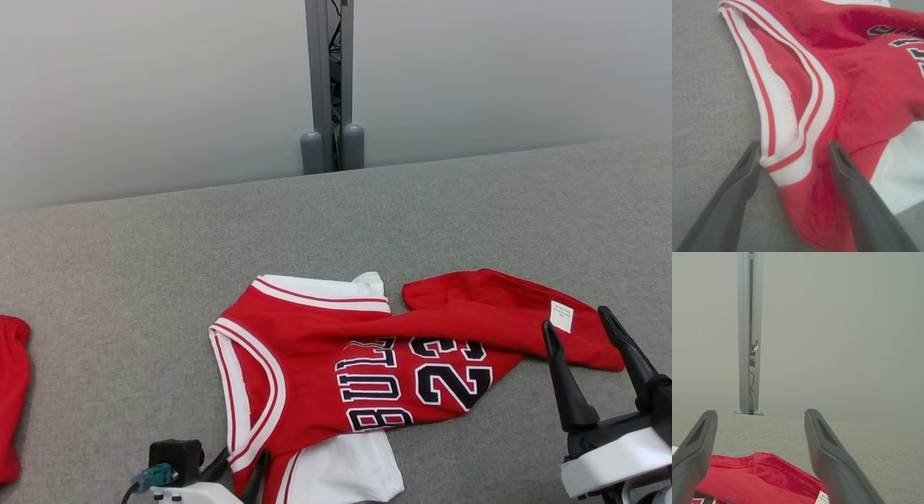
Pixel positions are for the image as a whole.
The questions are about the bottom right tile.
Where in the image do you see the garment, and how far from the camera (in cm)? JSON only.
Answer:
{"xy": [749, 485], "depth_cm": 23.0}

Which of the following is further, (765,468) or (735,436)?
(735,436)

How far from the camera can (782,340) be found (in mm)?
723

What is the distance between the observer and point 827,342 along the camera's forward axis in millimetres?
728

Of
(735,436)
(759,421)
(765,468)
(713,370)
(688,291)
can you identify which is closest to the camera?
(765,468)

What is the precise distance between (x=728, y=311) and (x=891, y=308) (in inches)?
19.33

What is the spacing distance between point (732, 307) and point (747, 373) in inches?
8.95

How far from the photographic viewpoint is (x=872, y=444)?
438 mm

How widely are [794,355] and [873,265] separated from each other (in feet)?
1.120

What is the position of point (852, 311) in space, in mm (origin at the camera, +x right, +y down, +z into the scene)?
(160, -199, 699)

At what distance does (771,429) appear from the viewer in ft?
1.444

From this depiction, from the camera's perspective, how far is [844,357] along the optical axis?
743mm

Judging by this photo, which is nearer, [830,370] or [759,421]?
[759,421]

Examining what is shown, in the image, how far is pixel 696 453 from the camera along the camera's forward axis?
75 mm

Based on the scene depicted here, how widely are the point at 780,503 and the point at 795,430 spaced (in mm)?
233

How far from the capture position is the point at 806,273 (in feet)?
2.169

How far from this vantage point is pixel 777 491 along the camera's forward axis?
0.782 feet

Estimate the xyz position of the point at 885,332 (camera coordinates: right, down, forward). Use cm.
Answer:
(26.1, -13.9, 72.0)
